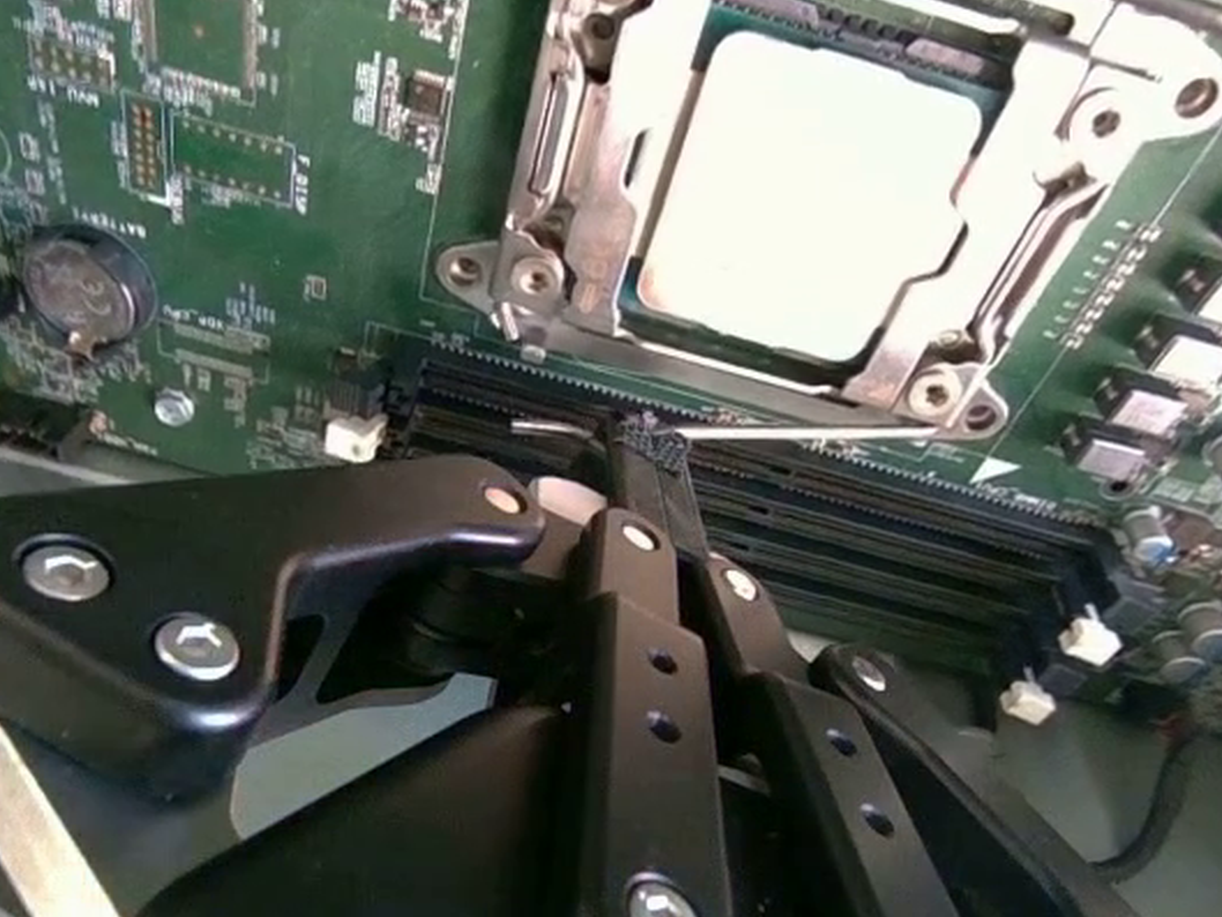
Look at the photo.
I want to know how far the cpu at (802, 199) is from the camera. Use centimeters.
13.3 cm

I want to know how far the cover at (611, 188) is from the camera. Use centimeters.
13.7 cm

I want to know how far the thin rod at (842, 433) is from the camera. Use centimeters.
16.3 cm

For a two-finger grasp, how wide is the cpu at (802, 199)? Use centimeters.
4.3 cm

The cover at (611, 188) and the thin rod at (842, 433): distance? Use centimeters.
6.0 cm

